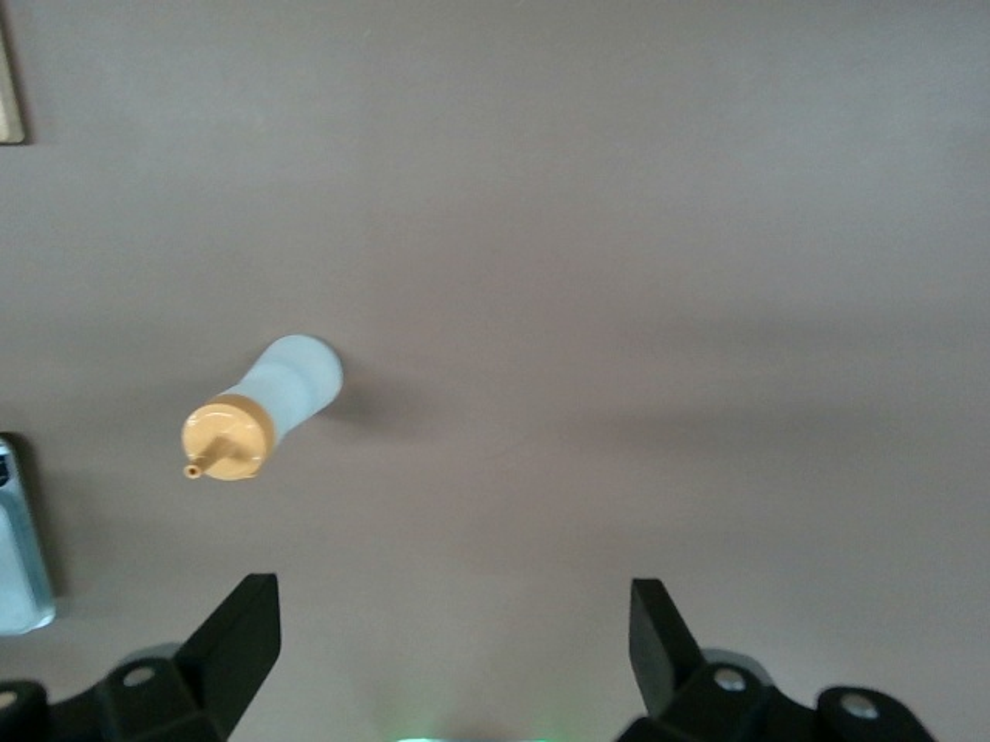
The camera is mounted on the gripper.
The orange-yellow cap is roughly 2.2 inches across.
